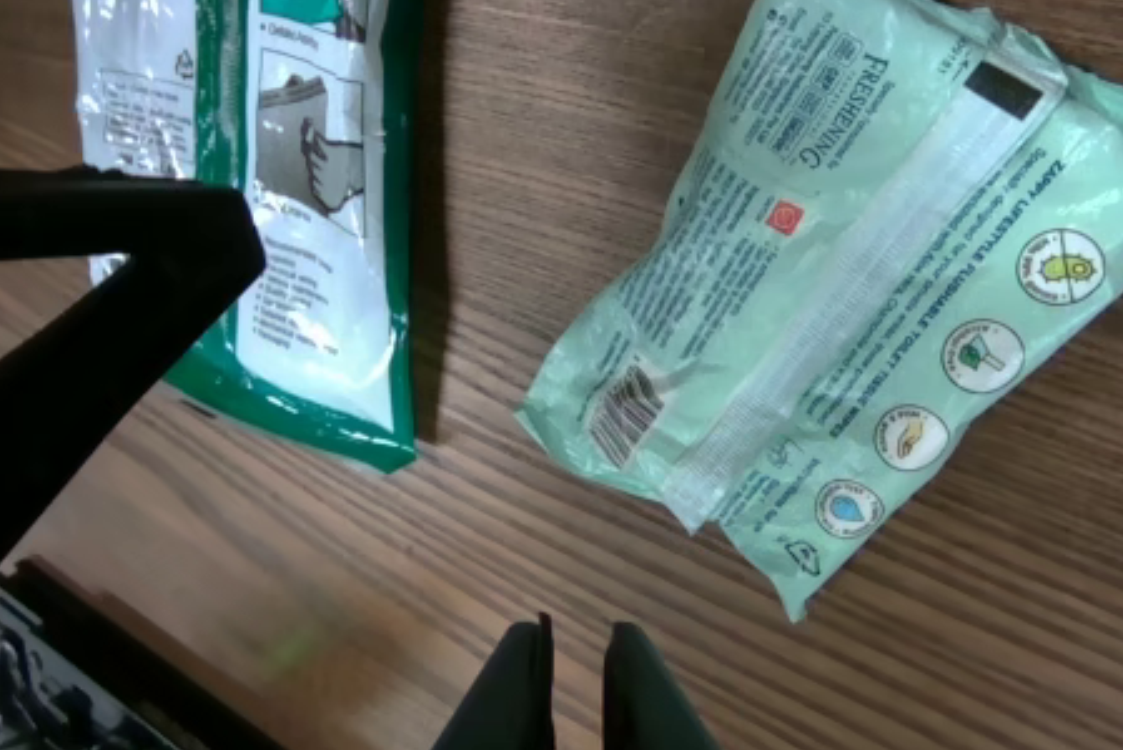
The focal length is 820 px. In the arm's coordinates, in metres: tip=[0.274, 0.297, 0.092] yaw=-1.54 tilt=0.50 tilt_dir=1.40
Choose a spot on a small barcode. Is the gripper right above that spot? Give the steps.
Small barcode: pixel (630, 405)
Going straight down, the gripper lands at: (765, 429)
Error right in the image ≈ -0.030 m
Error up in the image ≈ -0.001 m
Image right, in the arm's axes = (cos(yaw), sin(yaw)) = (cos(-1.54), sin(-1.54)) = (0.031, -1.000)
Image up, in the arm's axes = (-sin(yaw), cos(yaw)) = (1.000, 0.031)
Move = error right × image right + error up × image up = -0.030 × (0.031, -1.000) + (-0.001) × (1.000, 0.031) = (-0.002, 0.030) m
New position = tip + move = (0.274, 0.297) + (-0.002, 0.030) = (0.272, 0.327) m
Length of the move = √((-0.002)² + 0.030²) = 0.030 m
Lined up (within 0.02 m)? 0.030 ≥ 0.02, so no
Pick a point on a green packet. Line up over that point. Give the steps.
Green packet: pixel (938, 189)
Going straight down, the gripper lands at: (765, 429)
Error right in the image ≈ 0.024 m
Error up in the image ≈ 0.048 m
Image right, in the arm's axes = (cos(yaw), sin(yaw)) = (cos(-1.54), sin(-1.54)) = (0.031, -1.000)
Image up, in the arm's axes = (-sin(yaw), cos(yaw)) = (1.000, 0.031)
Move = error right × image right + error up × image up = 0.024 × (0.031, -1.000) + 0.048 × (1.000, 0.031) = (0.049, -0.023) m
New position = tip + move = (0.274, 0.297) + (0.049, -0.023) = (0.323, 0.274) m
Length of the move = √(0.049² + (-0.023)²) = 0.054 m
Lined up already (within 0.02 m)? 0.054 ≥ 0.02, so no
